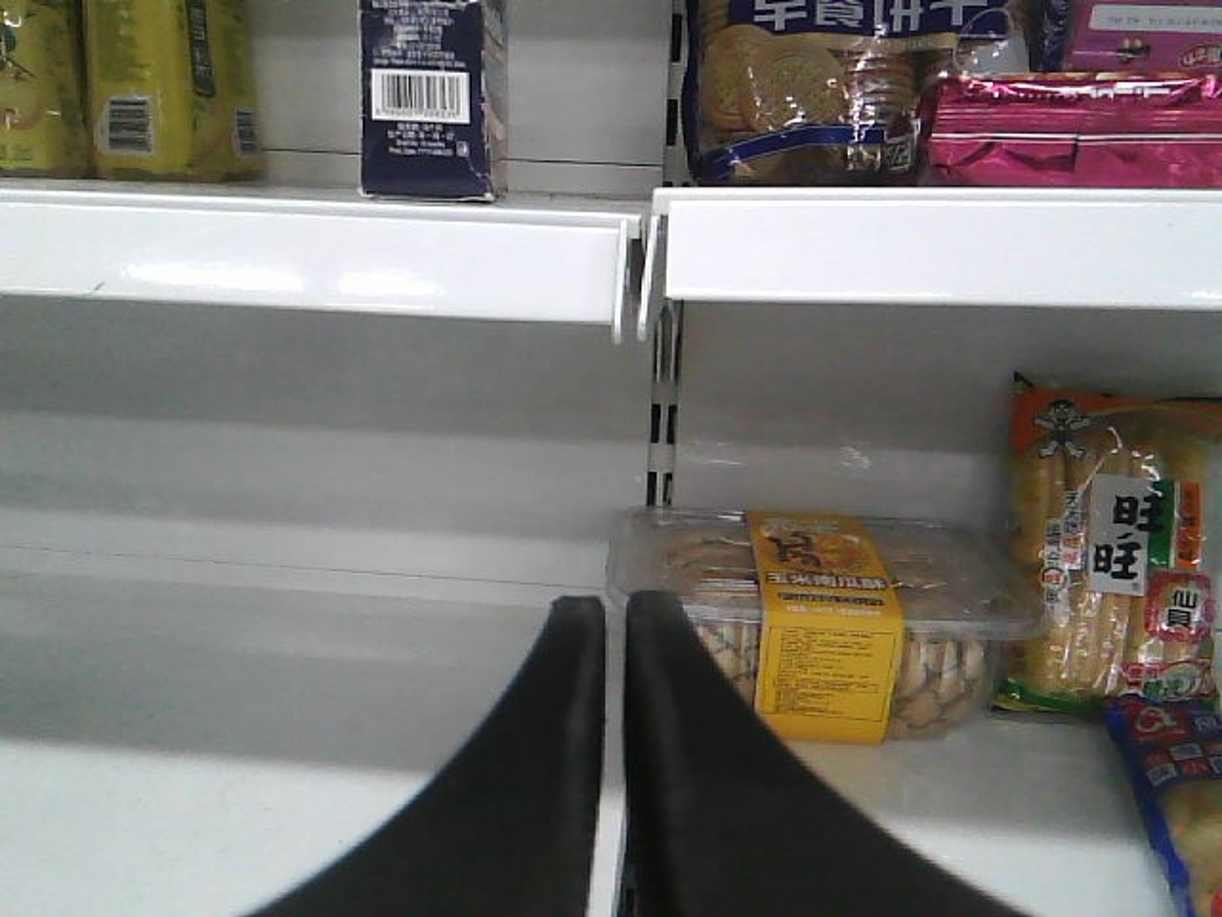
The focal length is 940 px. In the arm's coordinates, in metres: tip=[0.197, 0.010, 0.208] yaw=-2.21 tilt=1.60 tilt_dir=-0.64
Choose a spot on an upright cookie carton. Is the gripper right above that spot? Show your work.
Upright cookie carton: pixel (434, 98)
Going straight down, the gripper lands: below the image
Offset right in the image ≈ -0.056 m
Offset up in the image ≈ 0.219 m
Image right, in the arm's axes = (cos(yaw), sin(yaw)) = (cos(-2.21), sin(-2.21)) = (-0.597, -0.803)
Image up, in the arm's axes = (-sin(yaw), cos(yaw)) = (0.803, -0.597)
Move = offset right · image right + offset up · image up = -0.056 · (-0.597, -0.803) + 0.219 · (0.803, -0.597) = (0.209, -0.086) m
Goal = tip + move = (0.197, 0.010) + (0.209, -0.086) = (0.406, -0.076) m
Length of the move = √(0.209² + (-0.086)²) = 0.226 m
Lined up (within 0.02 m)? 0.226 ≥ 0.02, so no
